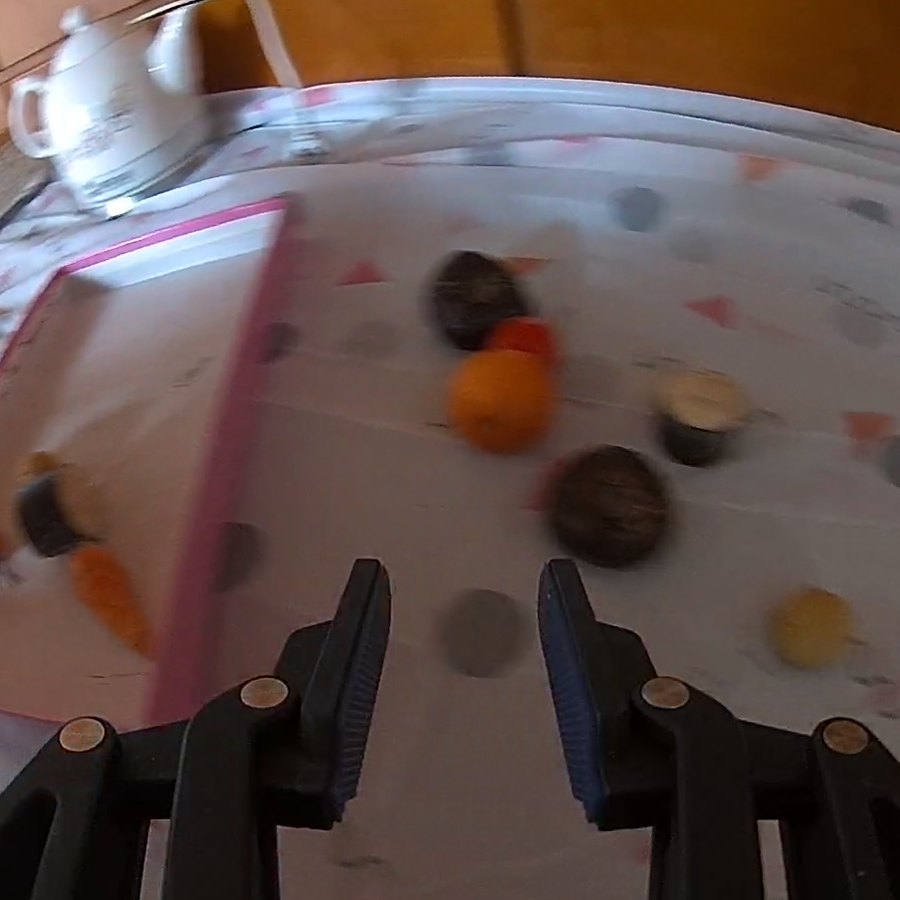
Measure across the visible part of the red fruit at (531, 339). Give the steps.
Physical span ≈ 2.8 cm
Opposite edges: (495, 328), (558, 348)
Span in pixels = sqrt((558 - 495)^2 + (348 - 328)^2) = 66 px
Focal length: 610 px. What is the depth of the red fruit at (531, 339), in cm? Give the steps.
Distance = focal length * physical span / span in pixels = 610 * 2.8 / 66 = 25.9 cm
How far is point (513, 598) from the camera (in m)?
0.197
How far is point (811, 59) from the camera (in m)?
0.330
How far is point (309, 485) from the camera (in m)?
0.238
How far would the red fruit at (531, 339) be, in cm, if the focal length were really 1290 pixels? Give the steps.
Distance = focal length * physical span / span in pixels = 1290 * 2.8 / 66 = 54.7 cm
